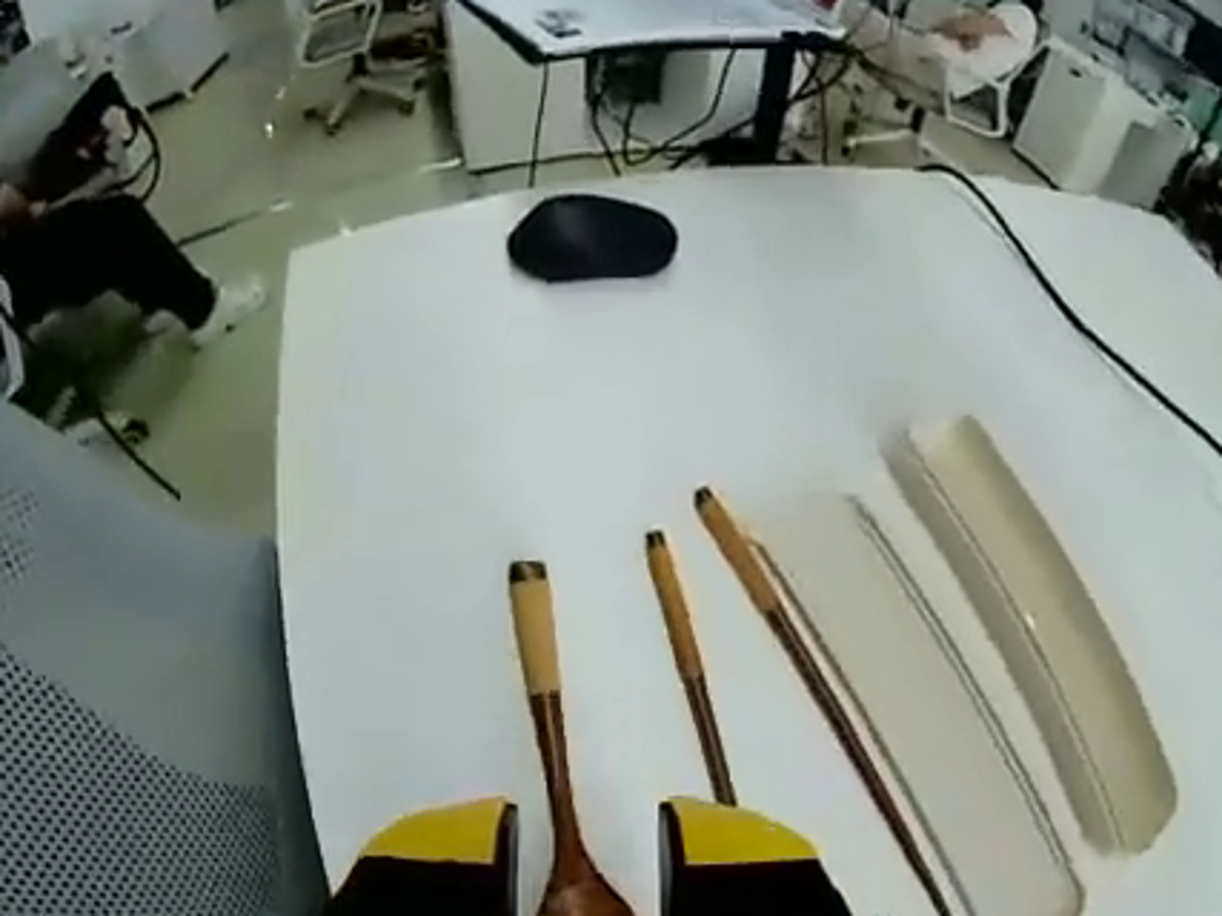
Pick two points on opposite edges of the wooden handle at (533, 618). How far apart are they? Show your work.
Physical span ≈ 5.5 cm
Edges: (527, 561), (541, 695)
Span in pixels = sqrt((541 - 527)^2 + (695 - 561)^2) = 135 px
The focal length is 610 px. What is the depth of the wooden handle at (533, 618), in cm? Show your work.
Depth = focal length * physical span / span in pixels = 610 * 5.5 / 135 = 24.9 cm
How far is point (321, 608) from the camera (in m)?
0.241
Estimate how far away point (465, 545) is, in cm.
25.3
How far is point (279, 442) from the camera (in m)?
0.283
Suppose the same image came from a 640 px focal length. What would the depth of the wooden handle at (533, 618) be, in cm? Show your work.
Depth = focal length * physical span / span in pixels = 640 * 5.5 / 135 = 26.1 cm
